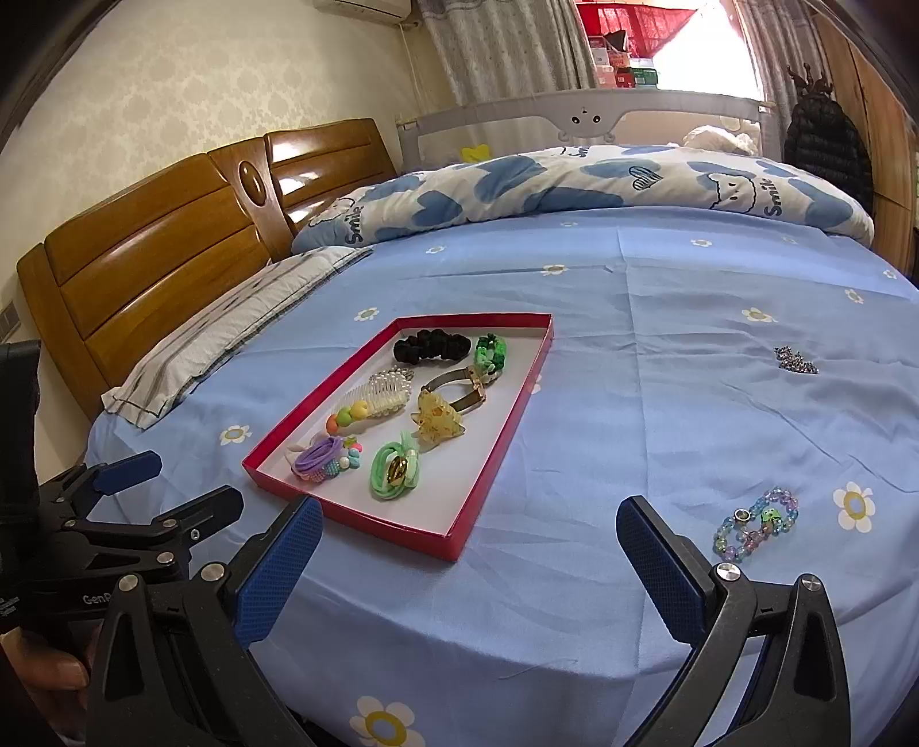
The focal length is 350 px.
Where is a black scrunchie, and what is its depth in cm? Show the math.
Position in the image: (432, 343)
Edges: (393, 349), (470, 342)
Size in pixels = √((470 - 393)² + (349 - 342)²) = 77 px
Real size ≈ 9.2 cm
Distance = focal length · real size / size in pixels = 350 · 9.2 / 77 = 41.8 cm
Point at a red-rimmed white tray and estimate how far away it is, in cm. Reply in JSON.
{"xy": [432, 520], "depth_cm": 22.6}
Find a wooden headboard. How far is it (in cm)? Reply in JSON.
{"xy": [208, 211], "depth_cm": 80.9}
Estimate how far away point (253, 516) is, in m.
0.245
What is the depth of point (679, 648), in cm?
11.6
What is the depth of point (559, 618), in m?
0.151
